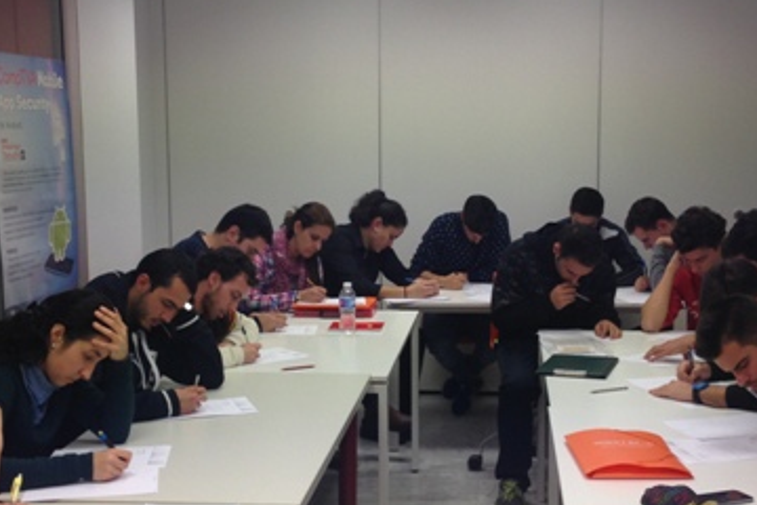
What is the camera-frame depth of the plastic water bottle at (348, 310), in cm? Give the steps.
Edge pixels: (346, 281), (347, 333)
Real size across the line of sight ~ 19.8 cm
Apparent size = sqrt((347 - 346)**2 + (333 - 281)**2) = 52 px
Focal length ~ 1280 px
Distance from the camera = focal length * real size / apparent size = 1280 * 19.8 / 52 = 487.4 cm
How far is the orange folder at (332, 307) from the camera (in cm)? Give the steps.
Edge pixels: (292, 307), (377, 307)
Real size across the line of sight ~ 36.7 cm
Apparent size = 377 - 292 = 85 px
Distance from the camera = focal length * real size / apparent size = 1280 * 36.7 / 85 = 552.7 cm
